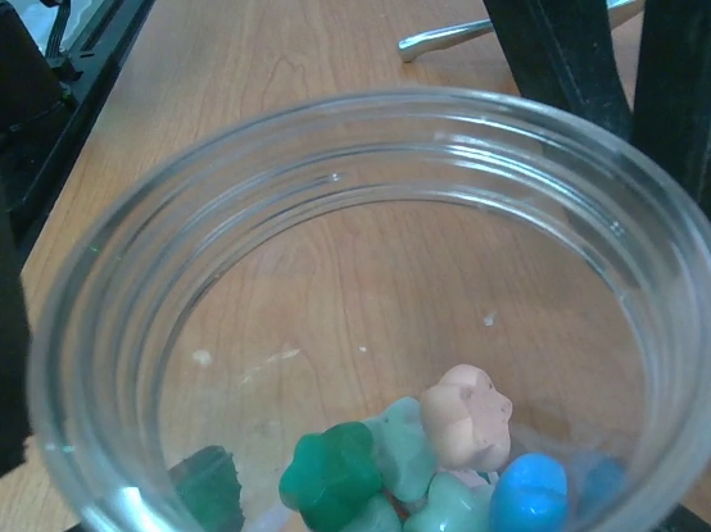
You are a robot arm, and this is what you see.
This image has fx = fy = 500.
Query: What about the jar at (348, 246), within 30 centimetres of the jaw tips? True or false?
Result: true
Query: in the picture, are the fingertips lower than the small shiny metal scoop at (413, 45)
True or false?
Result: true
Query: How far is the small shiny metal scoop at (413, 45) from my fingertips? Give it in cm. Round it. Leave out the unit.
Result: 32
